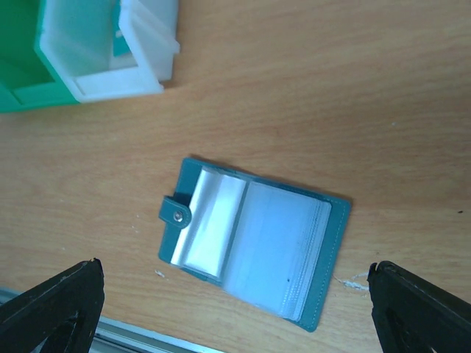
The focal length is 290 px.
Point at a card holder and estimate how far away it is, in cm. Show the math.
Position in the image: (260, 238)
Endpoints: (160, 218), (332, 267)
Size in the image = sqrt((332 - 160)^2 + (267 - 218)^2) = 179 px
Actual size: about 15.3 cm
Depth = focal length * actual size / size in the image = 290 * 15.3 / 179 = 24.8 cm
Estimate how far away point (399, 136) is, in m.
0.211
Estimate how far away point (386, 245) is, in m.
0.207
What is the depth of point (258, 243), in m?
0.237
